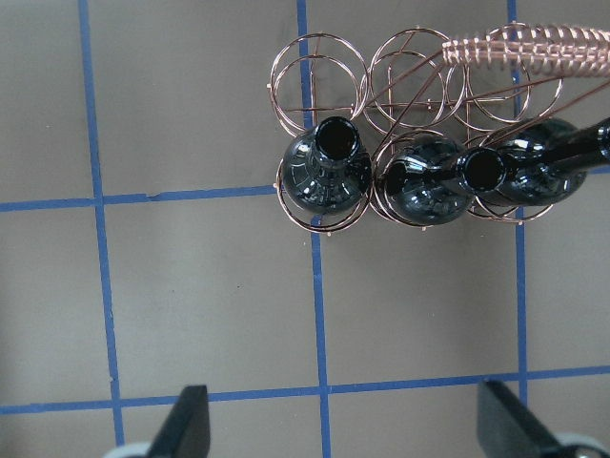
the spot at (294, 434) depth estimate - 53 cm
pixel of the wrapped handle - (534, 44)
